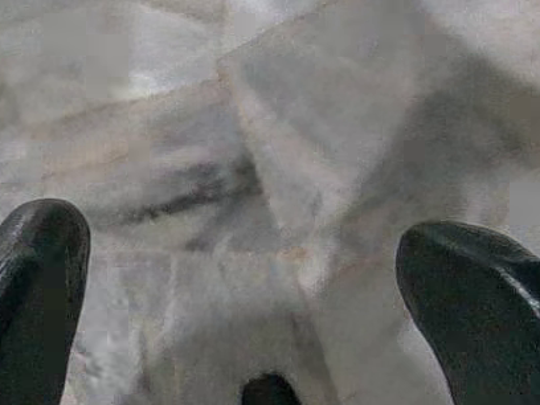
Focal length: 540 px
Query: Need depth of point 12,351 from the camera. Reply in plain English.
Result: Around 6.2 centimeters.
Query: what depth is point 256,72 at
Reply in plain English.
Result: 68.2 centimeters or so.
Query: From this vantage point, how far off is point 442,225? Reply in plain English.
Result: It's about 9.8 centimeters away.
